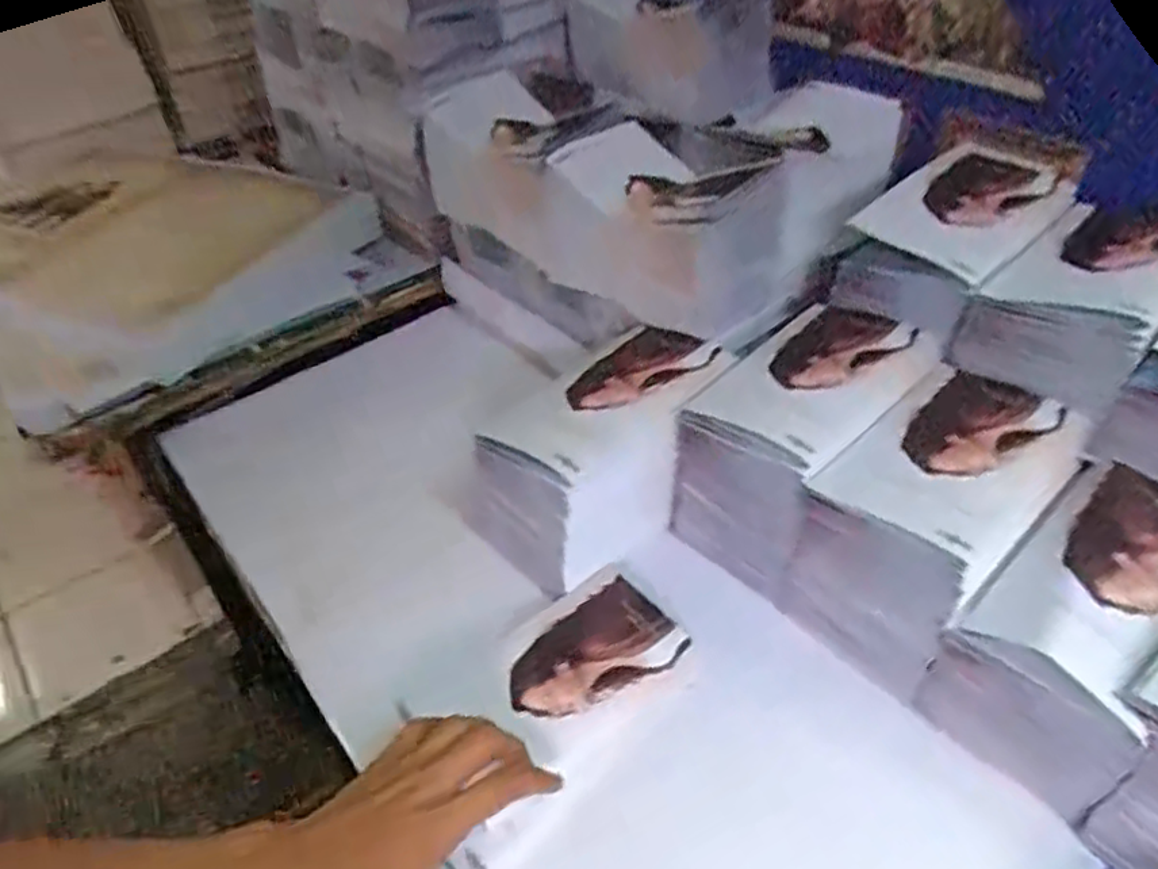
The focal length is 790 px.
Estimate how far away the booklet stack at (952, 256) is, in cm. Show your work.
Opposite edges: (829, 304), (1074, 188)
Physical size ≈ 21.3 cm
Size in pixels = √((1074 − 829)² + (304 − 188)²) = 271 px
Distance = focal length × physical size ÷ size in pixels = 790 × 21.3 ÷ 271 = 62.1 cm
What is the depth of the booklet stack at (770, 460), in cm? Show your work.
Opposite edges: (875, 314), (705, 557)
Physical size ≈ 22.6 cm
Size in pixels = √((875 − 705)² + (557 − 314)²) = 297 px
Distance = focal length × physical size ÷ size in pixels = 790 × 22.6 ÷ 297 = 60.1 cm
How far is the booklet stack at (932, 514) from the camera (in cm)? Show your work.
Opposite edges: (1015, 387), (826, 645)
Physical size ≈ 22.0 cm
Size in pixels = √((1015 − 826)² + (645 − 387)²) = 320 px
Distance = focal length × physical size ÷ size in pixels = 790 × 22.0 ÷ 320 = 54.3 cm
